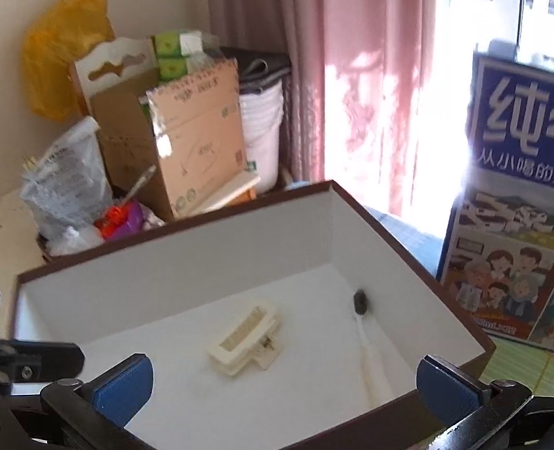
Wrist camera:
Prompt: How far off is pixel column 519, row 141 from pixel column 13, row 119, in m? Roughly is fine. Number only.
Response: 1.64

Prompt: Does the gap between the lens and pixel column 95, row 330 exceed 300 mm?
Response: Yep.

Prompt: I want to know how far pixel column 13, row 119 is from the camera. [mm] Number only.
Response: 1303

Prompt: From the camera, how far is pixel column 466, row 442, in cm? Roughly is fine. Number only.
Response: 6

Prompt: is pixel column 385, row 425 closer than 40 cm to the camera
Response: Yep.

